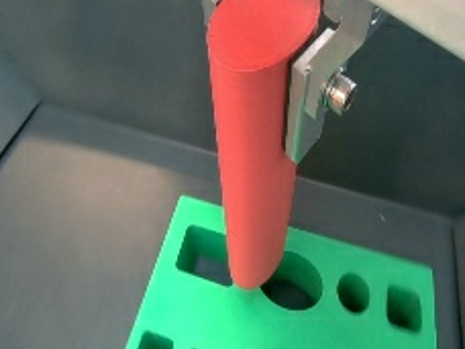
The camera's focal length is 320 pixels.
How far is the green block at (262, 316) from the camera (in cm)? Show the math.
Real size ≈ 23.6 cm
Edges: (139, 316), (433, 316)
Size in pixels = 433 - 139 = 294 px
Depth = focal length · real size / size in pixels = 320 · 23.6 / 294 = 25.7 cm
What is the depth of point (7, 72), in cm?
41.2
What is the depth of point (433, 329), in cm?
24.8
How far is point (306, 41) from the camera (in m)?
0.11
